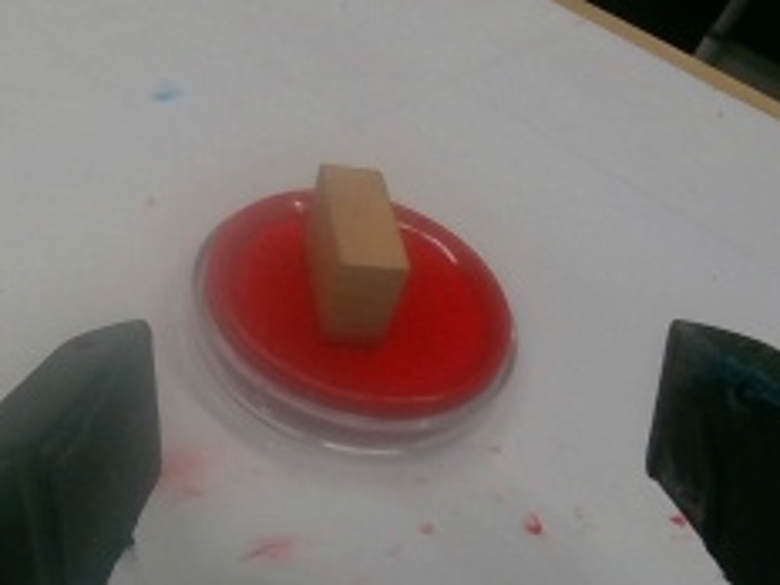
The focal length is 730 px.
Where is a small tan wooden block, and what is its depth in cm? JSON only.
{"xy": [358, 243], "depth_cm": 14.9}
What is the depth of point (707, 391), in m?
0.089
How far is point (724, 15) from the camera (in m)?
1.431
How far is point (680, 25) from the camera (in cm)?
151.8
